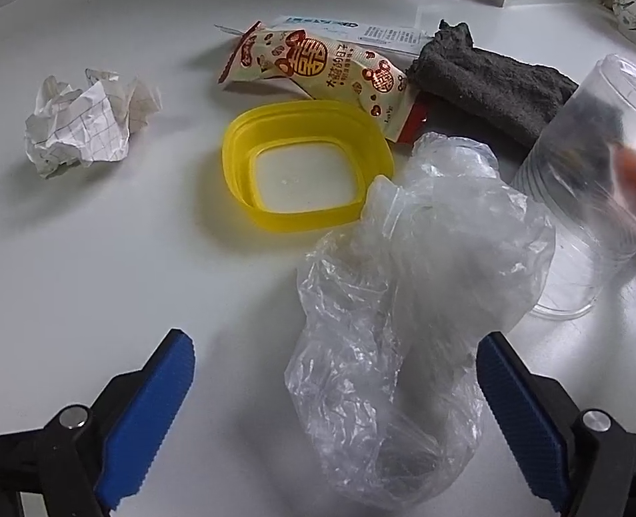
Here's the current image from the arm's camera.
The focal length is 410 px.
* **the point at x=122, y=439 distance to camera:** 0.070 m
* **closer to viewer the point at x=590, y=0 vs the point at x=437, y=247:** the point at x=437, y=247
* **3D dist the point at x=324, y=337 to the point at x=254, y=74:** 0.151 m
* **depth at the point at x=324, y=337:** 0.126 m
* **distance from the point at x=437, y=247 to the point at x=455, y=447:** 0.064 m
